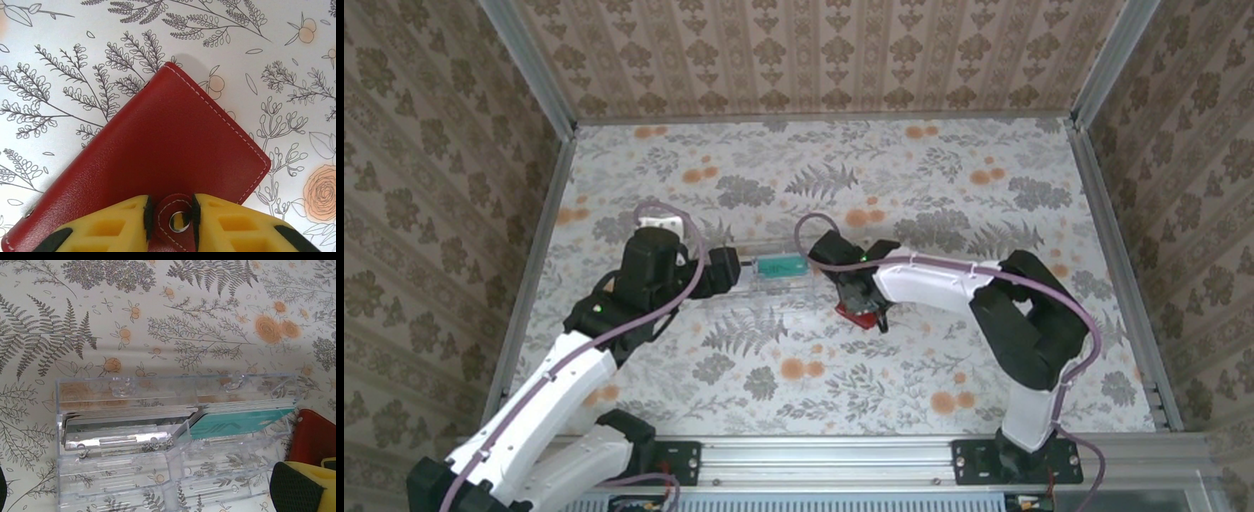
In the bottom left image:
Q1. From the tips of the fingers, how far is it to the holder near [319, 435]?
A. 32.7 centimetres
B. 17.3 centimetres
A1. A

